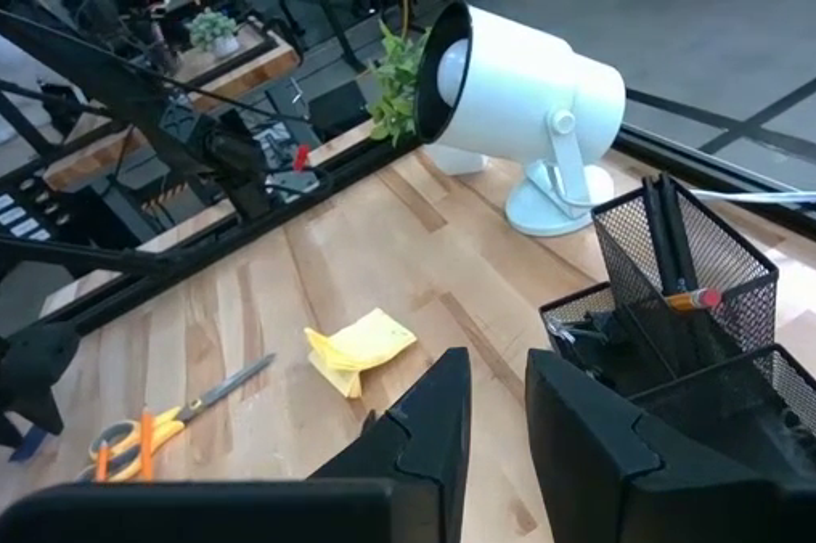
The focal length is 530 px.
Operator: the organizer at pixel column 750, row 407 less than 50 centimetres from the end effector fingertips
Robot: Yep
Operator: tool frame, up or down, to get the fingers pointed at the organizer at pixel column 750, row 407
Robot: Down
